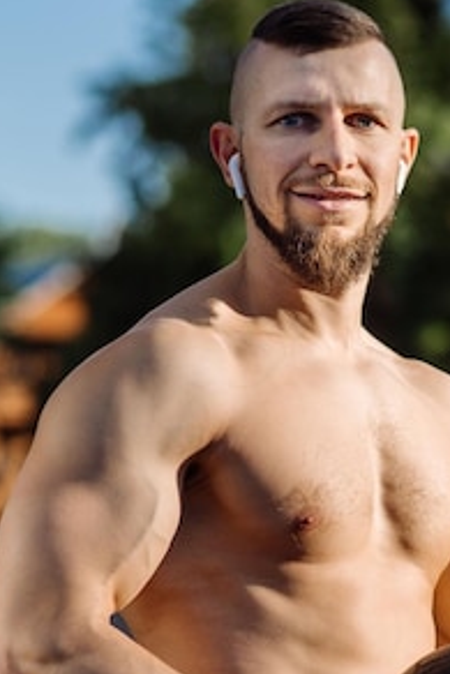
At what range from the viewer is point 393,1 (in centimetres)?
2903

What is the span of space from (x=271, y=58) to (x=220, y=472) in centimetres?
57

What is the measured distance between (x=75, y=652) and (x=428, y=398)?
76cm

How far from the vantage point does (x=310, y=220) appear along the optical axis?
269 cm

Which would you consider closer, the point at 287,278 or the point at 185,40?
the point at 287,278

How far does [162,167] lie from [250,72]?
3071cm

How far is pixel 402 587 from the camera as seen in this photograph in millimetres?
2770

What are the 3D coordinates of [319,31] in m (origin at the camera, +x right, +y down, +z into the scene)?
(0.13, -0.41, 2.73)

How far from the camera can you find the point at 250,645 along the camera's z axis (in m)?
2.61

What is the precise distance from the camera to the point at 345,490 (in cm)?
269

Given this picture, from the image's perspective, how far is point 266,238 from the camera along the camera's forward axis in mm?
2758

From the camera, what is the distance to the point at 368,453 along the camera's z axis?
2.75 metres

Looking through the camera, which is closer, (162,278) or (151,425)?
(151,425)

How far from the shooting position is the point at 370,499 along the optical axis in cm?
273

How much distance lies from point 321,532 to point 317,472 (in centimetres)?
8

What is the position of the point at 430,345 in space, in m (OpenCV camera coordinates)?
(3.09, 0.12, 29.77)

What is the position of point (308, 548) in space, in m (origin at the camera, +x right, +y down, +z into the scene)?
(0.11, 0.28, 2.66)

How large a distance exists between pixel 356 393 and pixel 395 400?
0.28 ft

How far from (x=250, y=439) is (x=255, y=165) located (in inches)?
15.1

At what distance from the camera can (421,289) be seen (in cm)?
3047
